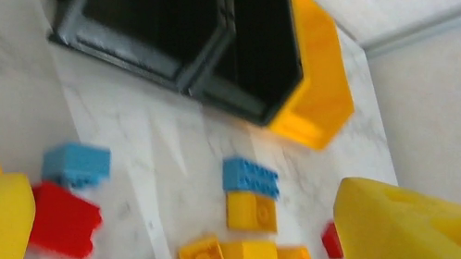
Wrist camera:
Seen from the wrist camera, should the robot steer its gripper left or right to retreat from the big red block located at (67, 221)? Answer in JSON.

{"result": "right"}

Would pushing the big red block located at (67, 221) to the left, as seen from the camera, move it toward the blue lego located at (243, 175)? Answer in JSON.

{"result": "no"}

